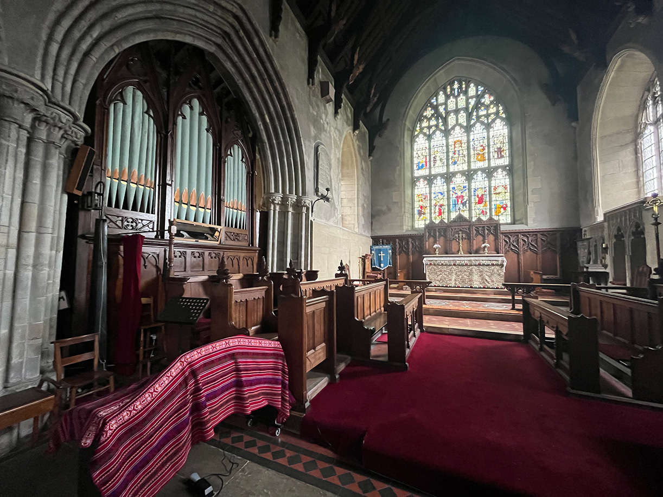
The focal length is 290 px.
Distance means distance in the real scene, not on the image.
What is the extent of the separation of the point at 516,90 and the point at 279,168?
27.7 feet

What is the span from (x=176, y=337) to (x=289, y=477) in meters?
1.14

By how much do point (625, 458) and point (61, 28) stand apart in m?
5.30

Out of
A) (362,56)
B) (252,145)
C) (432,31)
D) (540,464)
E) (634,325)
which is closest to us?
(540,464)

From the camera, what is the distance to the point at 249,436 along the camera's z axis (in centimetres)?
219

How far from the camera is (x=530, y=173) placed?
8914 mm

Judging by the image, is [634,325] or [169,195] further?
[169,195]

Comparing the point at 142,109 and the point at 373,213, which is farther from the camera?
the point at 373,213

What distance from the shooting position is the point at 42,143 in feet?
7.96

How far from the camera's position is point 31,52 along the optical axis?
2355 millimetres

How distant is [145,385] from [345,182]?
897 cm

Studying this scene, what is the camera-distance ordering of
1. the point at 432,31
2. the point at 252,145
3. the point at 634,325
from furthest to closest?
1. the point at 432,31
2. the point at 252,145
3. the point at 634,325

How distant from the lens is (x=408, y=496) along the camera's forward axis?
5.34 feet

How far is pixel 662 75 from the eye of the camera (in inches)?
184

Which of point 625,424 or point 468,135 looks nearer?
point 625,424

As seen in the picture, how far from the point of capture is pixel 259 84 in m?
5.47

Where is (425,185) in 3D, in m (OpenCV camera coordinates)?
(3.46, -2.33, 10.62)

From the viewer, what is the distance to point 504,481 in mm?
1547

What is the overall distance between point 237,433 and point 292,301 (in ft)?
3.52

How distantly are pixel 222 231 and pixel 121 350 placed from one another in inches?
96.4

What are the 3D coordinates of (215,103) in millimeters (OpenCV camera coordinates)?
(-2136, -2659, 5305)

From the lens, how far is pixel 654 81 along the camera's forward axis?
20.2ft

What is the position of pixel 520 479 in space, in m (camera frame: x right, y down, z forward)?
(1.02, 1.25, 1.56)
